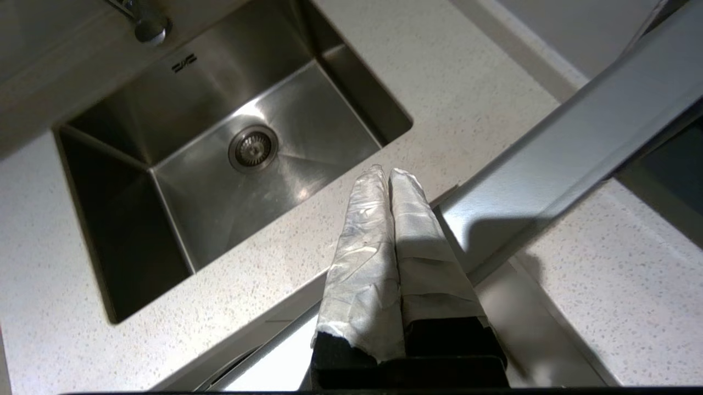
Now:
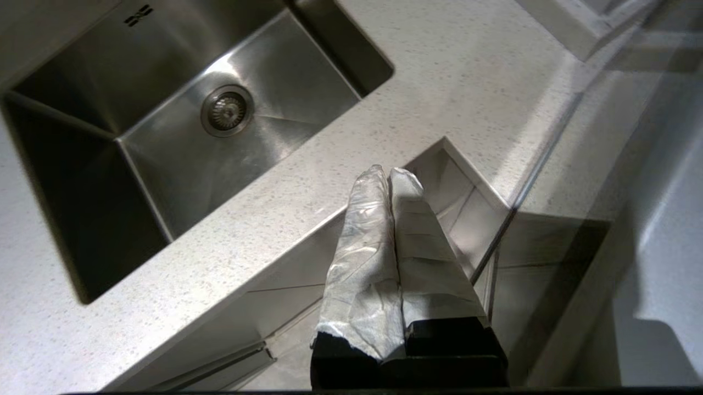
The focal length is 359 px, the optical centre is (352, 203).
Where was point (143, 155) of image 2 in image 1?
[172, 186]
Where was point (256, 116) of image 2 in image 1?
[280, 155]
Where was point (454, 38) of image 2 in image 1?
[467, 97]
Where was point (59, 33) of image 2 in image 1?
[113, 76]
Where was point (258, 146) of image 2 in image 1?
[280, 183]
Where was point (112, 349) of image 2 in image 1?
[135, 369]
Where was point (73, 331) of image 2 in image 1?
[100, 350]
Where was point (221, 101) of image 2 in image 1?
[248, 139]
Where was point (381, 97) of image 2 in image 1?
[400, 147]
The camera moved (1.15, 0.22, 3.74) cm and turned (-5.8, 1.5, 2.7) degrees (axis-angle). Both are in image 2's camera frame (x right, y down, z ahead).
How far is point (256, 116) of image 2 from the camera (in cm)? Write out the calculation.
Match in image 1: (280, 155)
Lens distortion: small
With the camera's turn undone = (280, 155) rotated by (5.8, -1.5, -2.7) degrees = (266, 121)
Parallax in x = 266 − 256 = 10 px
Pixels from centre = 266 − 352 = -86 px
Depth = (focal length × move right − pixels from centre × move ahead) / parallax = (359 × 1.15 − (-86) × 3.74) / 10 = (412.85 − (-321.64)) / 10 = 734.49 / 10 = 73.4 cm
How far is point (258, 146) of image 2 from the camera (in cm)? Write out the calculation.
Match in image 1: (280, 183)
Lens distortion: small
With the camera's turn undone = (280, 183) rotated by (5.8, -1.5, -2.7) degrees = (268, 150)
Parallax in x = 268 − 258 = 10 px
Pixels from centre = 268 − 352 = -84 px
Depth = (focal length × move right − pixels from centre × move ahead) / parallax = (359 × 1.15 − (-84) × 3.74) / 10 = (412.85 − (-314.16)) / 10 = 727.01 / 10 = 72.7 cm
